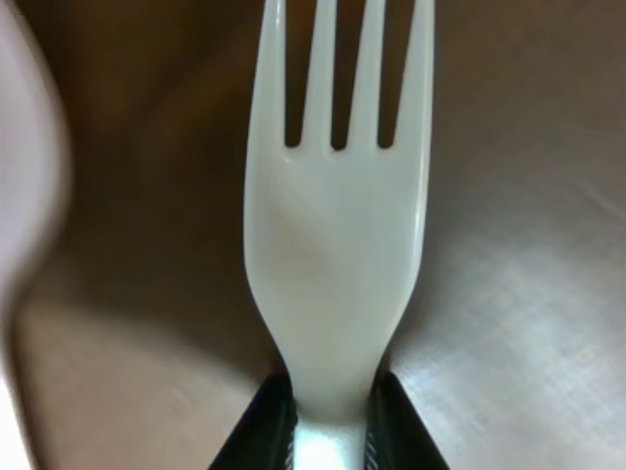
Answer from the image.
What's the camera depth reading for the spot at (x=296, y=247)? 0.085 m
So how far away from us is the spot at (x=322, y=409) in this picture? 0.096 m
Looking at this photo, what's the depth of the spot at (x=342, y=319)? 0.090 m
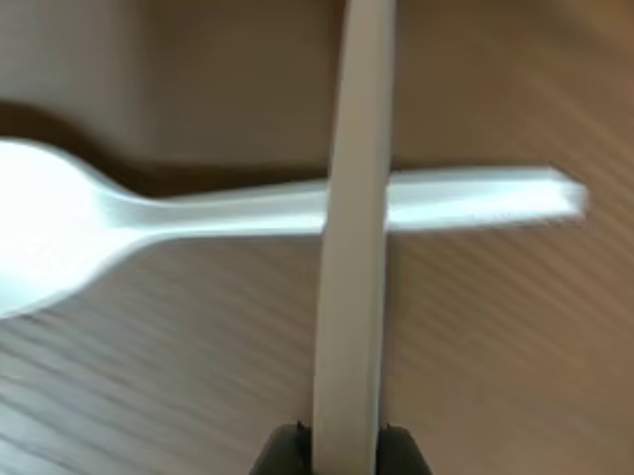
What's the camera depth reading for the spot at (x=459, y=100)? 0.165 m
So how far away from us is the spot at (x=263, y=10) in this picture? 0.146 m
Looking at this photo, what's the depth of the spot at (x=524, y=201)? 0.178 m
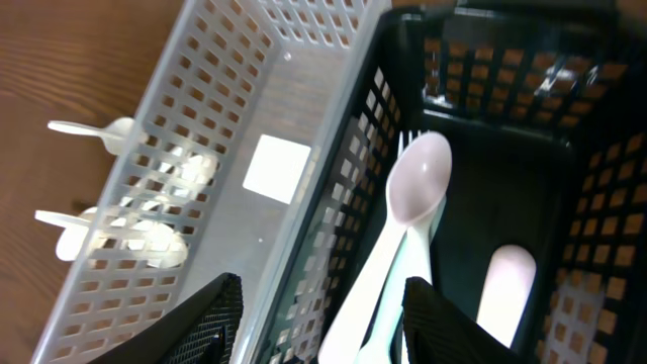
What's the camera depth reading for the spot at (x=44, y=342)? 0.179 m
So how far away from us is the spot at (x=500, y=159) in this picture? 0.197 m
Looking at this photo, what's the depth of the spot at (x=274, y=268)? 0.141 m
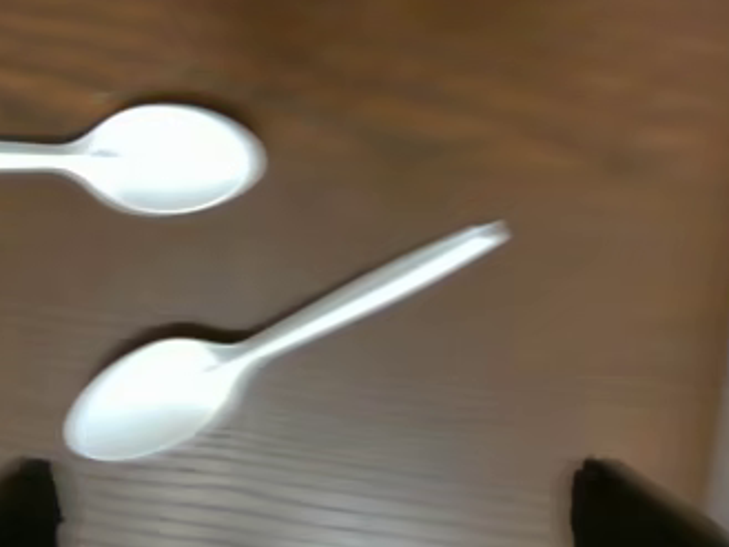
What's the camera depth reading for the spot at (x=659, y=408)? 0.286 m
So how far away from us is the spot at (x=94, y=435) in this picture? 0.261 m
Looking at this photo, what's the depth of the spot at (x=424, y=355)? 0.274 m
